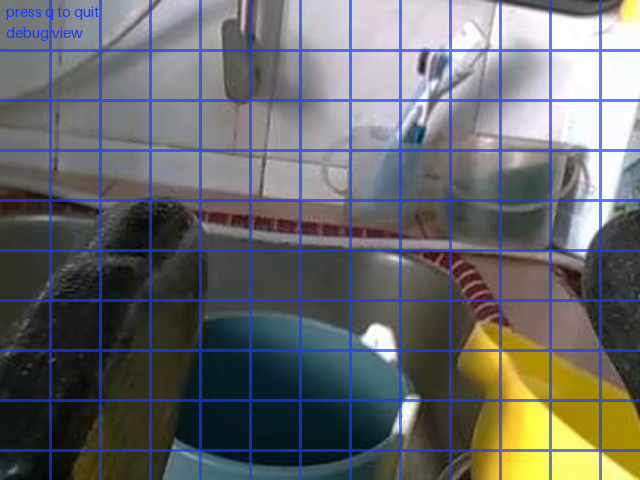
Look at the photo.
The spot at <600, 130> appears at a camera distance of 610 mm.
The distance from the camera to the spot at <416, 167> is 634 mm.
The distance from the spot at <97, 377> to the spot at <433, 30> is 644 mm.
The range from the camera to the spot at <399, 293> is 632 mm.
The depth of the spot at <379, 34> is 662 mm.
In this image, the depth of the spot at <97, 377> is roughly 63 mm.
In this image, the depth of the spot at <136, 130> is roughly 685 mm.
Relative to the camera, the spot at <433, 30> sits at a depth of 662 mm.
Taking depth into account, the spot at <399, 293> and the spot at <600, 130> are 218 mm apart.
